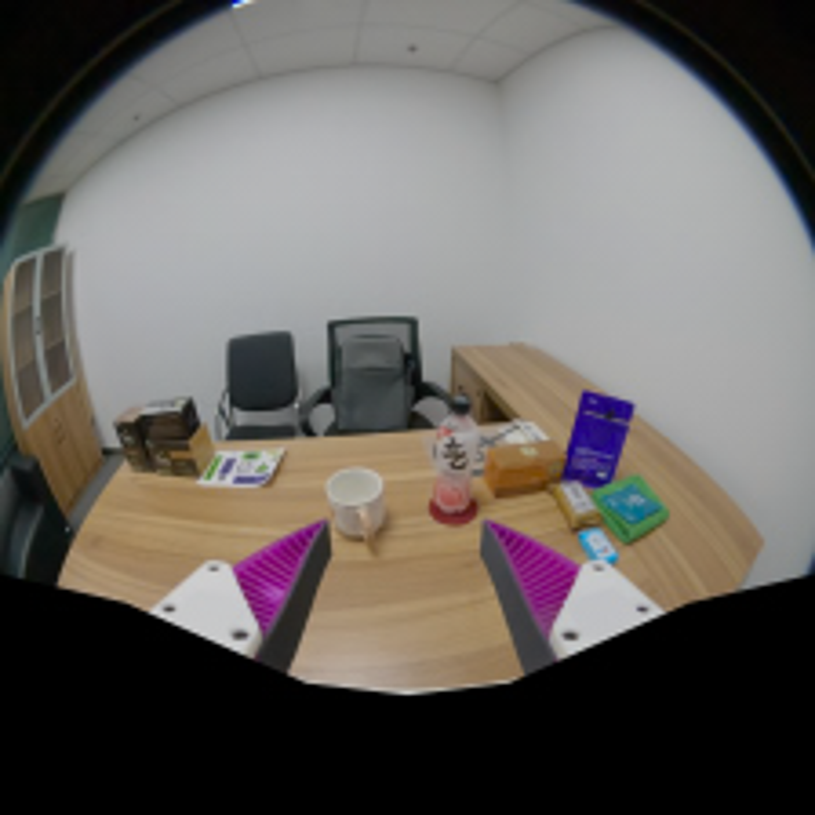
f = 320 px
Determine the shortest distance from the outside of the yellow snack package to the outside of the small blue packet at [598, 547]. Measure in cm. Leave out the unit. 2
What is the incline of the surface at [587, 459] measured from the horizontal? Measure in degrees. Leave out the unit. 76
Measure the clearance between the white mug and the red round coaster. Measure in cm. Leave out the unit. 9
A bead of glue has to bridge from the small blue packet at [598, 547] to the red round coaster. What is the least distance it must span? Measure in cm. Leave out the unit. 19
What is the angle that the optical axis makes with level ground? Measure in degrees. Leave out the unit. 26
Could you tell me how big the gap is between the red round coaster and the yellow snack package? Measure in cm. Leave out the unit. 16
